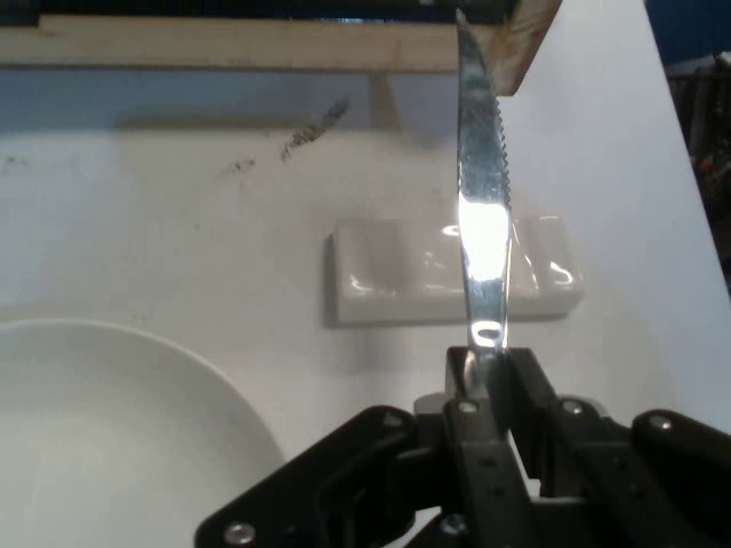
Find the distance between the surface at (589, 440) and the camera.
(A) 4.9 inches
(B) 1.0 inches
(C) 2.8 inches
(D) 1.6 inches
(A)
Find the distance between the surface at (589, 408) and the camera.
(A) 5.5 inches
(B) 3.0 inches
(C) 10.0 inches
(D) 18.4 inches
(A)
Find the distance between the surface at (659, 315) and the camera.
(A) 25.4 inches
(B) 12.3 inches
(C) 52.4 inches
(D) 6.0 inches
(B)
Find the distance between the surface at (193, 66) and the camera.
(A) 12.1 inches
(B) 21.4 inches
(C) 37.9 inches
(D) 67.1 inches
(A)
Find the distance between the surface at (580, 276) and the camera.
(A) 11.6 inches
(B) 21.8 inches
(A)
Find the distance between the surface at (15, 140) and the camera.
(A) 7.6 inches
(B) 19.5 inches
(C) 12.2 inches
(C)
Work out how far the surface at (15, 140) is from the surface at (589, 440).
(A) 11.1 inches
(B) 17.8 inches
(A)
